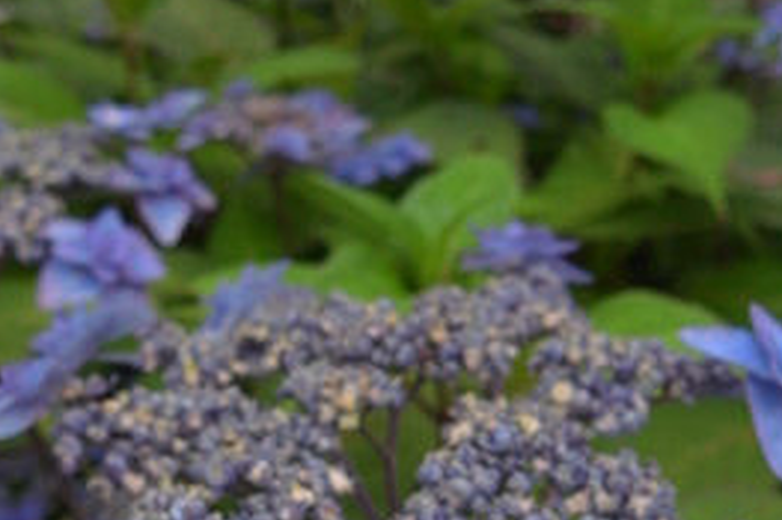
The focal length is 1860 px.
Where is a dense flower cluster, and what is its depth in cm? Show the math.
Location: (376, 369)
Opposite edges: (60, 411), (721, 381)
Span in pixels = √((721 − 60)² + (411 − 381)²) = 662 px
Physical span ≈ 7.6 cm
Depth = focal length × physical span / span in pixels = 1860 × 7.6 / 662 = 21.4 cm
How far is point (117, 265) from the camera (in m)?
0.281
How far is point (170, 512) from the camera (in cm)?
19.6
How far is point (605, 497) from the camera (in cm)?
19.8
